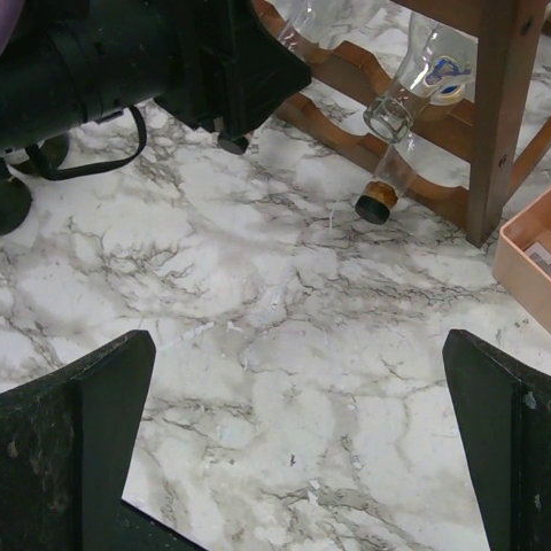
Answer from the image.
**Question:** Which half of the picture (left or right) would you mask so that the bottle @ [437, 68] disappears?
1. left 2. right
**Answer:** 2.

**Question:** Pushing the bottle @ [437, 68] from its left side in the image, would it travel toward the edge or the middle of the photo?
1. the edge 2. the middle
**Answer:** 1.

